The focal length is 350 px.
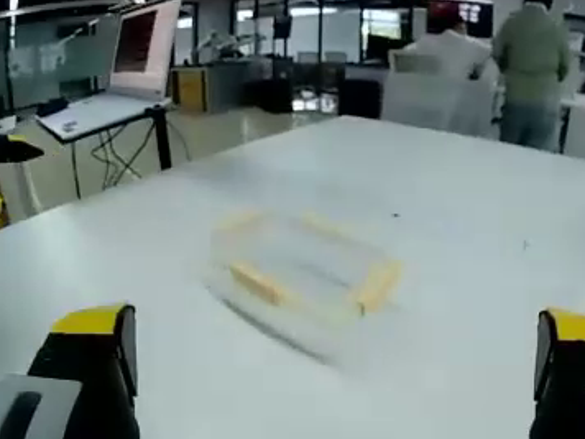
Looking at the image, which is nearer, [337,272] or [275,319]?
[275,319]

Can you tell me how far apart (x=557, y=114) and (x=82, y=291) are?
9.026 feet

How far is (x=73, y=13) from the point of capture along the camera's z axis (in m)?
4.510

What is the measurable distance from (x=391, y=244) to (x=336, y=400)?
0.259m

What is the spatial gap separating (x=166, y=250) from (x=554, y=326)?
1.520 feet

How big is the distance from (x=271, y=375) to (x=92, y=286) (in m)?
0.258

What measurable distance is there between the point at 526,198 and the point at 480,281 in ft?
1.014

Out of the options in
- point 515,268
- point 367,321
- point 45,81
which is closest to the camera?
point 367,321

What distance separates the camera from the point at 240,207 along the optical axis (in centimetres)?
58.5

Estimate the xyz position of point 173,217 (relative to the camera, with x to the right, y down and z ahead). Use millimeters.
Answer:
(-198, 2, 556)

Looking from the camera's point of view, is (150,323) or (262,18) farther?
(262,18)

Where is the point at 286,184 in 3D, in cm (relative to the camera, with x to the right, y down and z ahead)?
(-1.1, -6.6, 66.6)

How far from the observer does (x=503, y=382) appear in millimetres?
245

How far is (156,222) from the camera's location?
0.539 m

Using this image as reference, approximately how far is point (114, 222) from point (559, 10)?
5814 mm

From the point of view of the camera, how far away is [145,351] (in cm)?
30.8

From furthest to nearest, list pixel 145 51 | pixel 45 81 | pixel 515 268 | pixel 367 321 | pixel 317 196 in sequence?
pixel 45 81, pixel 145 51, pixel 317 196, pixel 515 268, pixel 367 321

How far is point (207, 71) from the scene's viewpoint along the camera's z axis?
4.775 metres

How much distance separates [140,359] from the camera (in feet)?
0.976

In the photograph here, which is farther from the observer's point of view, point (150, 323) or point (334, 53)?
point (334, 53)

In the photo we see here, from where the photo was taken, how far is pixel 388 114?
139.6 centimetres

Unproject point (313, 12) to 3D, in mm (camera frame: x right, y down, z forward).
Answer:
(299, -3612, 5329)

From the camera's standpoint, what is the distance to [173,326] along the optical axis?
1.116 ft
